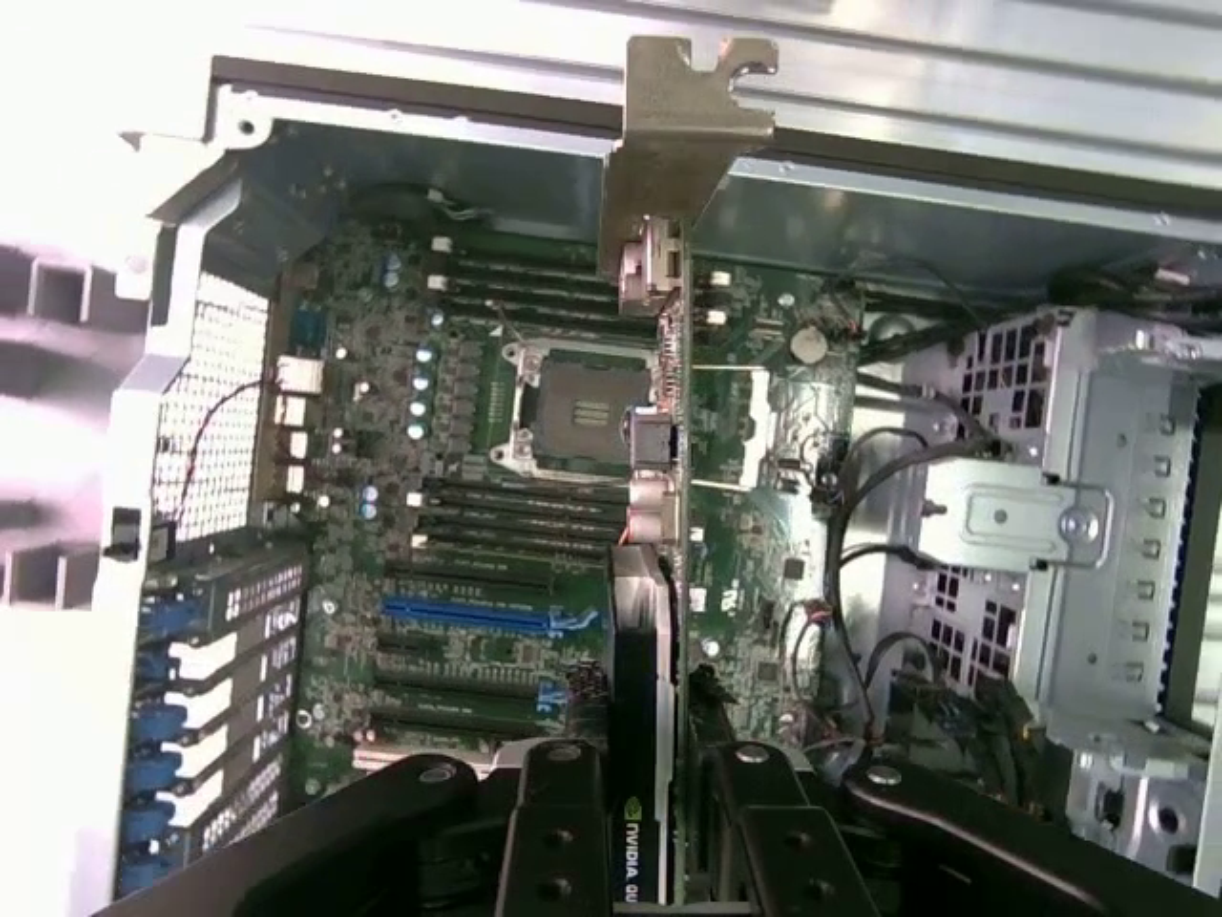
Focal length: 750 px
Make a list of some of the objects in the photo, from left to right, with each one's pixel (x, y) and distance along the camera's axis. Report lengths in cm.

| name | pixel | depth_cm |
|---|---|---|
| green motherboard | [464, 501] | 40.5 |
| black cable | [904, 390] | 42.9 |
| black cable | [948, 333] | 42.5 |
| black cable | [1198, 323] | 30.9 |

